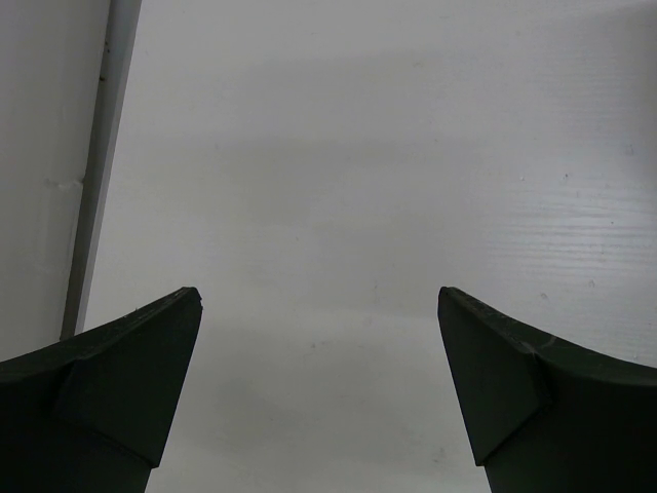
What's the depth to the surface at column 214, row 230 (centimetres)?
The surface at column 214, row 230 sits about 29.5 centimetres away.
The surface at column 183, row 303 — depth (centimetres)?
The camera is 13.7 centimetres from the surface at column 183, row 303.
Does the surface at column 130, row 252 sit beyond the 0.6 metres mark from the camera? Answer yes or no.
No
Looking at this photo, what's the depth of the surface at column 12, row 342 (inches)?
Around 14.1 inches.
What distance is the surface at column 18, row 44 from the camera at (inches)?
13.8 inches or so.
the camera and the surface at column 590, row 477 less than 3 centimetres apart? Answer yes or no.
No
